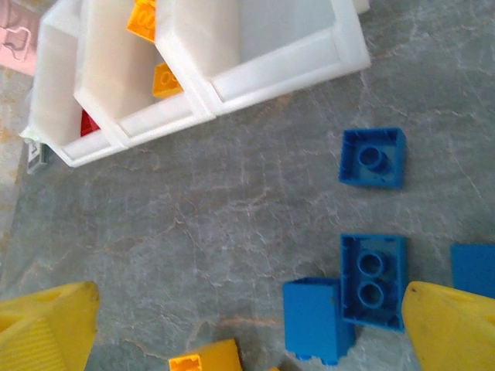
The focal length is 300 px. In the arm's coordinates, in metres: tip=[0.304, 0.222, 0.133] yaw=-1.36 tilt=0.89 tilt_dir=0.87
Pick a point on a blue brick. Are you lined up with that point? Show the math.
Blue brick: pixel (373, 260)
Where the gripper would land if lowered vertically: (356, 272)
Gap right in the image ≈ 0.010 m
Gap up in the image ≈ 0.007 m
Image right, in the arm's axes = (cos(yaw), sin(yaw)) = (cos(-1.36), sin(-1.36)) = (0.209, -0.978)
Image up, in the arm's axes = (-sin(yaw), cos(yaw)) = (0.978, 0.209)
Move = gap right · image right + gap up · image up = 0.010 · (0.209, -0.978) + 0.007 · (0.978, 0.209) = (0.009, -0.008) m
Goal = tip + move = (0.304, 0.222) + (0.009, -0.008) = (0.313, 0.214) m
Distance to move = √(0.009² + (-0.008)²) = 0.012 m
Lined up (within 0.02 m)? 0.012 < 0.02, so yes
